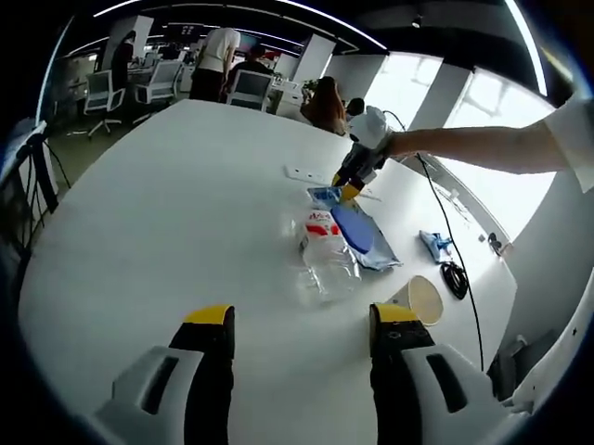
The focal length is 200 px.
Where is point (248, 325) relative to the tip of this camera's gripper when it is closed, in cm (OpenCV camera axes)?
(-5.2, 5.5, 4.7)

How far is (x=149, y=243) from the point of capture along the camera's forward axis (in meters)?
0.184

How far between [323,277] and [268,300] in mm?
68

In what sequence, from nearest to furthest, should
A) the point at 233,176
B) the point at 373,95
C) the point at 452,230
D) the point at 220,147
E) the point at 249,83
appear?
the point at 233,176, the point at 220,147, the point at 452,230, the point at 249,83, the point at 373,95

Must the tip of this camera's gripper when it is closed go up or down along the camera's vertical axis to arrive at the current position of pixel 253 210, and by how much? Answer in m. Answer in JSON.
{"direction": "up", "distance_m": 0.067}

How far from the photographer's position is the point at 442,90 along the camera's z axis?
1.923 metres

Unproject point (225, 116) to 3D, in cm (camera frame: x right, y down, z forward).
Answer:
(-28.4, -39.1, 61.6)

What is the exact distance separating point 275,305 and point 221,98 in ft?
8.045

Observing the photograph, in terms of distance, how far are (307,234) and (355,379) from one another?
0.620 feet

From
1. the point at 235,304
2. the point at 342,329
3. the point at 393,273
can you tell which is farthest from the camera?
the point at 393,273

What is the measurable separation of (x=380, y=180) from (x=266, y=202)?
1.680 feet

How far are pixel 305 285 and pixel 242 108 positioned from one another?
854 millimetres

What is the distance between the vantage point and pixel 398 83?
284.1 centimetres

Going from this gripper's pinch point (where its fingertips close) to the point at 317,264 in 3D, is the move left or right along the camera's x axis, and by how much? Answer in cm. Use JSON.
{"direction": "right", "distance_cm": 2.1}

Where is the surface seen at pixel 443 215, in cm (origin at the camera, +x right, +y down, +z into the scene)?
(67.8, -2.7, 76.4)

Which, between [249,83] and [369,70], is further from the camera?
[369,70]

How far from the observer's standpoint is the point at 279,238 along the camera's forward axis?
0.279 metres

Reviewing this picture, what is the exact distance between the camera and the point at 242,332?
16.4cm

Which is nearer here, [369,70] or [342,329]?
[342,329]

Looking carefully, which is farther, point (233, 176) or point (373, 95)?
point (373, 95)

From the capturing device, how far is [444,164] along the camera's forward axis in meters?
2.140

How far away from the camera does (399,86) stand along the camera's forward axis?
9.287ft

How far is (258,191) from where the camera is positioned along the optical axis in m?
0.344

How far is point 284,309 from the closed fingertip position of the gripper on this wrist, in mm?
92

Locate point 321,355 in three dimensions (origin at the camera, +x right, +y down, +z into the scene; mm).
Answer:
(21, 144, 173)

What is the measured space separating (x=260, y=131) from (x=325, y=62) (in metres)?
5.776

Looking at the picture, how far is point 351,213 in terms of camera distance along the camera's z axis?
0.382m
